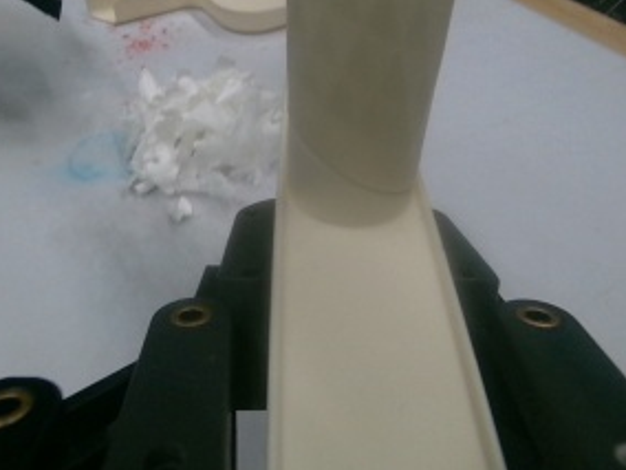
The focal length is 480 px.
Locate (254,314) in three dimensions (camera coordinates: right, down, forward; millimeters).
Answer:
(-10, 13, 79)

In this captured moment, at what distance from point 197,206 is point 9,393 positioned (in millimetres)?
202

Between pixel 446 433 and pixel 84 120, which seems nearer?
pixel 446 433

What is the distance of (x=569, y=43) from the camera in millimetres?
402

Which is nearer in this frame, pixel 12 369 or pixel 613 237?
pixel 12 369

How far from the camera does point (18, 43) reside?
0.356 m

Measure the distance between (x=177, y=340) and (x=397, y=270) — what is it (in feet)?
0.126

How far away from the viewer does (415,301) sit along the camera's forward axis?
7.9 centimetres

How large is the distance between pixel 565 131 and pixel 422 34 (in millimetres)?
295

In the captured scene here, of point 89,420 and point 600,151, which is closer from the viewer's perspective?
point 89,420

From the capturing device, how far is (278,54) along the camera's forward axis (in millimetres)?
365

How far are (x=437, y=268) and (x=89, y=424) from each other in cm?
5.9

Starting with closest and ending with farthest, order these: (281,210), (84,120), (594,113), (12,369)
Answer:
1. (281,210)
2. (12,369)
3. (84,120)
4. (594,113)

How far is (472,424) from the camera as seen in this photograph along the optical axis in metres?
0.065

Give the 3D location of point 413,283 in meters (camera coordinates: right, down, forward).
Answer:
(0.017, 0.008, 0.081)

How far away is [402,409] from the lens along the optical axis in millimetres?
66

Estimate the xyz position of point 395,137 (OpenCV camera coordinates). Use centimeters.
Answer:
(1.4, -1.7, 8.4)

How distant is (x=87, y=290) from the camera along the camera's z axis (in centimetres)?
22.0

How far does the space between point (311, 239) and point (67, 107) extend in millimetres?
286

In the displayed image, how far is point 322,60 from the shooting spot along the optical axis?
7.5 cm

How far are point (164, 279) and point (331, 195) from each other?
15.7 centimetres

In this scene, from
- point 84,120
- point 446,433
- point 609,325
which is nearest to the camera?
point 446,433

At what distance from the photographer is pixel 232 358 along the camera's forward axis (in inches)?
2.62
